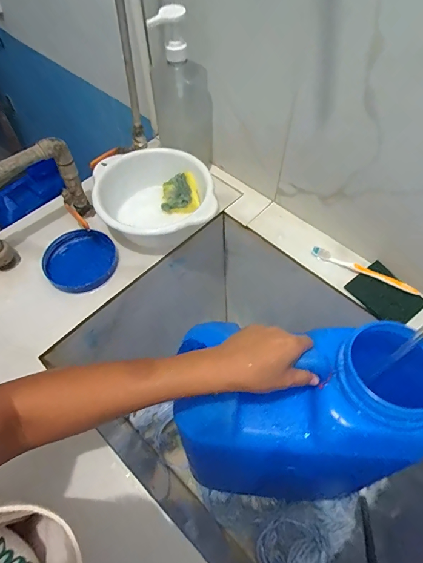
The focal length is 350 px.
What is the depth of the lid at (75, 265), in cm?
59.9
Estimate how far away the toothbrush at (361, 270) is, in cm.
58.3
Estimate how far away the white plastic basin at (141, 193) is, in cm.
62.9
